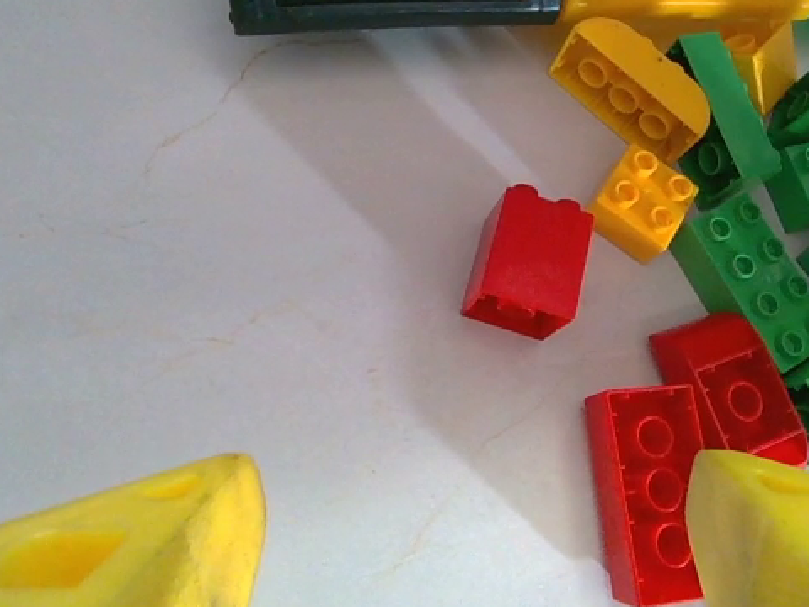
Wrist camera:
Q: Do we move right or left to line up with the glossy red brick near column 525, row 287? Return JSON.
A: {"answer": "right"}
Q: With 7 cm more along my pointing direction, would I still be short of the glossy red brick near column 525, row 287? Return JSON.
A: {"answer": true}
